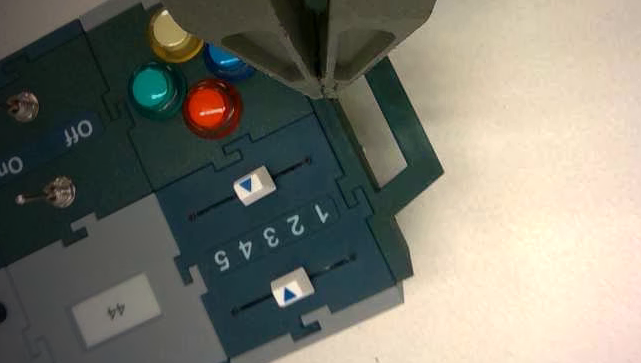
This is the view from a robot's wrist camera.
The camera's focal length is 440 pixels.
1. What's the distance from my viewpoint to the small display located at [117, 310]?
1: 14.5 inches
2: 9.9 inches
2
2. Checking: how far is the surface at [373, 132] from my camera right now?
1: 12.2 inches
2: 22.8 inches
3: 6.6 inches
1
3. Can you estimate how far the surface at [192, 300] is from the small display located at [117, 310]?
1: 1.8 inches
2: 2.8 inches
1
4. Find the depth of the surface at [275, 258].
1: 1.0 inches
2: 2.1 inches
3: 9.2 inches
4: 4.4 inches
3
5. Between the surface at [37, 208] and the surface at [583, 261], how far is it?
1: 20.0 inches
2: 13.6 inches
2
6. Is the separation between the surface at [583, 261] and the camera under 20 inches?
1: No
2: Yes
2
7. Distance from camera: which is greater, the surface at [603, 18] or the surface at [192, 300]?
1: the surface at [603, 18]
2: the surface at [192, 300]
1
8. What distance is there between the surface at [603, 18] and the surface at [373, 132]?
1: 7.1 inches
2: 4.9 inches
1
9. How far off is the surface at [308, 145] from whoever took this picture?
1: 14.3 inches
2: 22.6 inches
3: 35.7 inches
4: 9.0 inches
4
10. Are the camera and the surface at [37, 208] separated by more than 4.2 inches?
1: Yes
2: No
1
